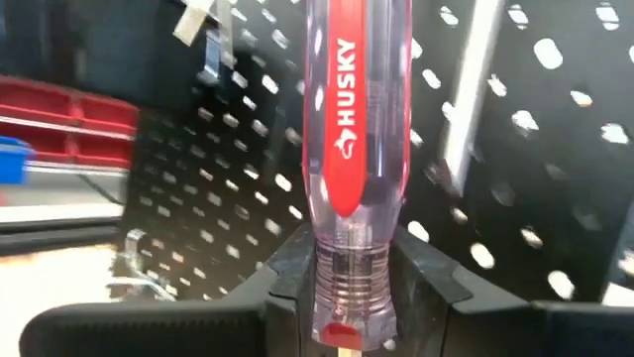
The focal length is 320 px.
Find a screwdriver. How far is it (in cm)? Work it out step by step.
Pixel: (355, 160)
Endpoints: (304, 177), (406, 178)
Apparent size = sqrt((406 - 304)^2 + (178 - 177)^2) = 102 px
Real size: about 2.8 cm
Distance from the camera = focal length * real size / apparent size = 320 * 2.8 / 102 = 8.8 cm
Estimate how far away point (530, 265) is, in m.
0.118
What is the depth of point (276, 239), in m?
0.177
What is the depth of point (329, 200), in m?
0.083
